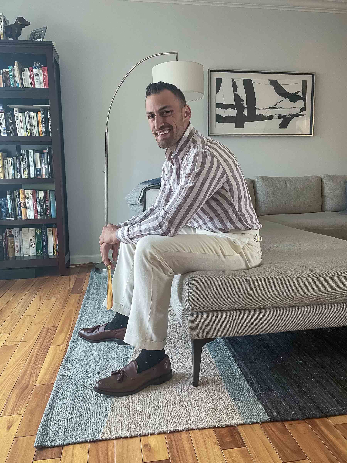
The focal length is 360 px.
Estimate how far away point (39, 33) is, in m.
2.930
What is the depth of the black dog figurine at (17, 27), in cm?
284.2
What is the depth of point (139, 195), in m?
2.975
